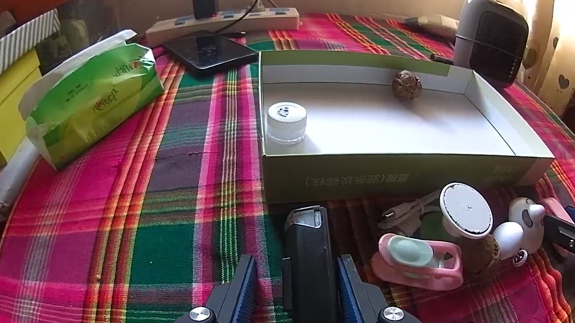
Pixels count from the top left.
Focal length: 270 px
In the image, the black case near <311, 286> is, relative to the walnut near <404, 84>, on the left.
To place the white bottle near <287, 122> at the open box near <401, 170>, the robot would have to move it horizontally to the right in the image.
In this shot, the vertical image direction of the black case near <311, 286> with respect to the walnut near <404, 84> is down.
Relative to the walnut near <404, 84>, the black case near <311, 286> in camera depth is closer.
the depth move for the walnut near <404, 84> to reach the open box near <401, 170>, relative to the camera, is closer
